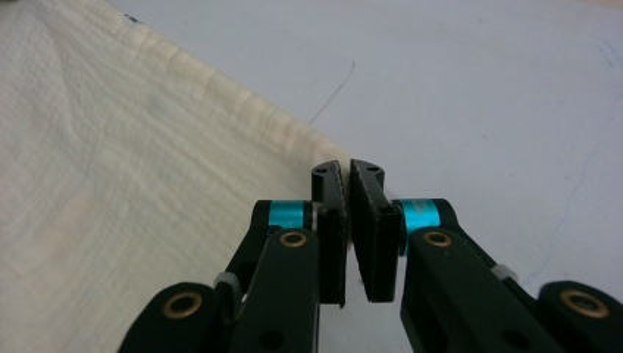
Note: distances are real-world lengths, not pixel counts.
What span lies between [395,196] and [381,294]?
0.267ft

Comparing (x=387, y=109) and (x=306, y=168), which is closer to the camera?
(x=306, y=168)

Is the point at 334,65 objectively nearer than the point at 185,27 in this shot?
Yes

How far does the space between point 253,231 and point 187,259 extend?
0.09 metres

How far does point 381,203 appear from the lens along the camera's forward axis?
8.1cm

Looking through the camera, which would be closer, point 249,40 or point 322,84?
point 322,84

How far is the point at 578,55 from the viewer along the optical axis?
0.586 feet

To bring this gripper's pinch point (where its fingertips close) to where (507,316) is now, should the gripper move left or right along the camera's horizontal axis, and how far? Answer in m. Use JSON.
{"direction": "right", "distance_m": 0.021}

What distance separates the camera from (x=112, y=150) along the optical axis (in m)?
0.20

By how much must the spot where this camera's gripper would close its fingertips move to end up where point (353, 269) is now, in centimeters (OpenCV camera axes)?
(0.9, 3.4, 2.4)

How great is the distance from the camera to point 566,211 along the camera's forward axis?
0.14 metres

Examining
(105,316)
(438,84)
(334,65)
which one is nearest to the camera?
(105,316)

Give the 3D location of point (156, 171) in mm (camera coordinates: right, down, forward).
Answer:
(-87, -3, 180)

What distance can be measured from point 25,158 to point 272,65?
0.18 meters

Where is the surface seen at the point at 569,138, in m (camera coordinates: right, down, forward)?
(0.127, -0.018, 0.155)

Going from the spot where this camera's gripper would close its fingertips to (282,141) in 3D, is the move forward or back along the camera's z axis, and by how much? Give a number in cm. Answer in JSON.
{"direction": "forward", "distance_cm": 4.8}

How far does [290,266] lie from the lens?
0.06 m

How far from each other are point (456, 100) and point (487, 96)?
0.054 feet

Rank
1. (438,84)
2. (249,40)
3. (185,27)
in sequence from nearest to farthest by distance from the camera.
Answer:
(438,84) < (249,40) < (185,27)

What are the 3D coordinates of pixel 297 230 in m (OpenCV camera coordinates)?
(-0.003, 0.012, 0.073)

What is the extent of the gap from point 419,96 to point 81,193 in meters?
0.21

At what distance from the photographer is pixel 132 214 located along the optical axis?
177mm

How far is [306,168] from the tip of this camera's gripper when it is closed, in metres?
0.04

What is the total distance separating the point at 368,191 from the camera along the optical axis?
8.7cm

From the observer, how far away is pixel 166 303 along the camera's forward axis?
5.4 cm

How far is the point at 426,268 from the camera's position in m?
0.06

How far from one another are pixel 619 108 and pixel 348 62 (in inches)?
5.64
